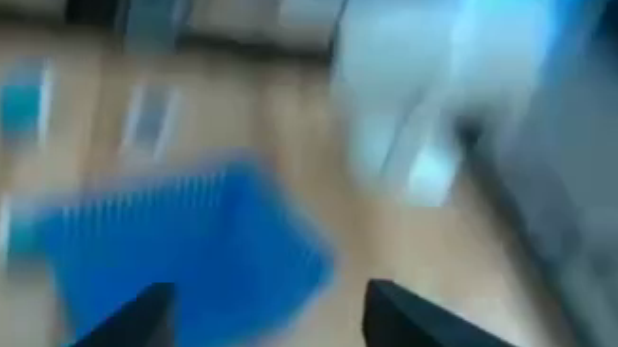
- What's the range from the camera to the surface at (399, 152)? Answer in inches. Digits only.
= 21.2
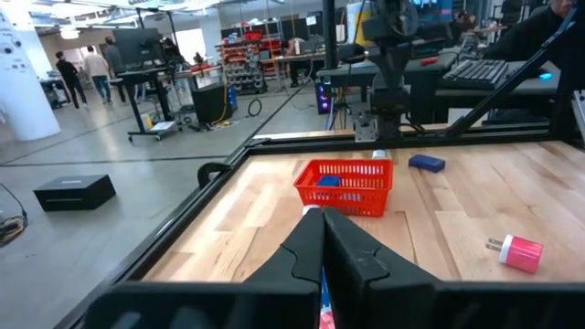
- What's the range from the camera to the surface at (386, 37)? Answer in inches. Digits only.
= 19.6
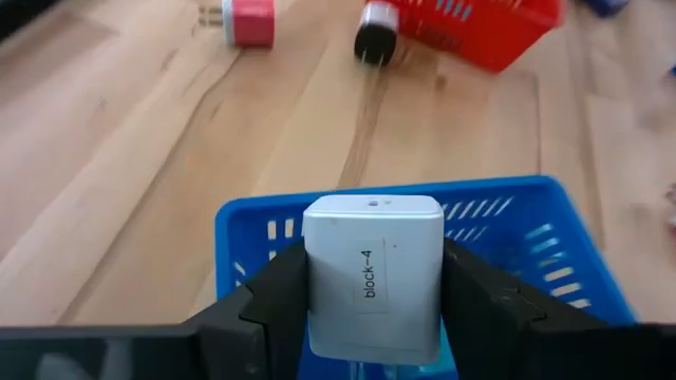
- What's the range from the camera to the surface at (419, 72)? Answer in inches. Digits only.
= 10.5
